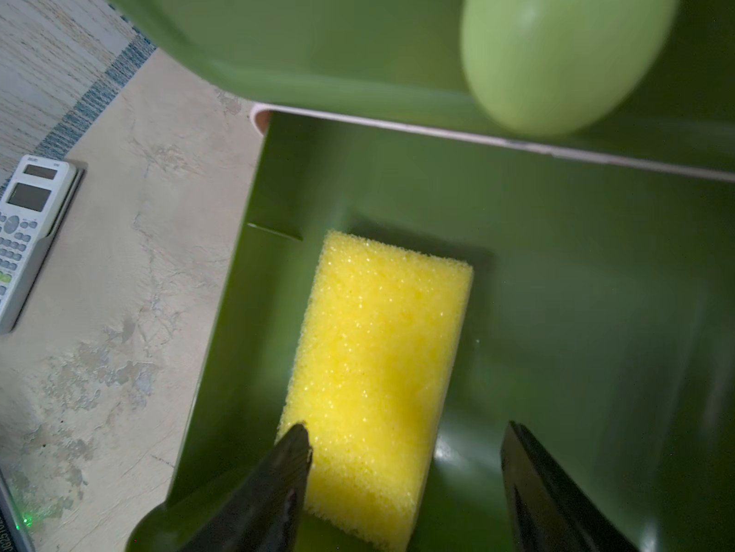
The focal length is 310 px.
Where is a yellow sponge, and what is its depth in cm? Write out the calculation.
Location: (390, 296)
Opposite edges: (292, 375), (441, 409)
Size in the image = √((441 − 292)² + (409 − 375)²) = 153 px
True size ≈ 6.8 cm
Distance = focal length × true size ÷ size in the image = 310 × 6.8 ÷ 153 = 13.8 cm
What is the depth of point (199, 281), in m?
0.28
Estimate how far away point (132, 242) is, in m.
0.30
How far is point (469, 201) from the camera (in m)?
0.15
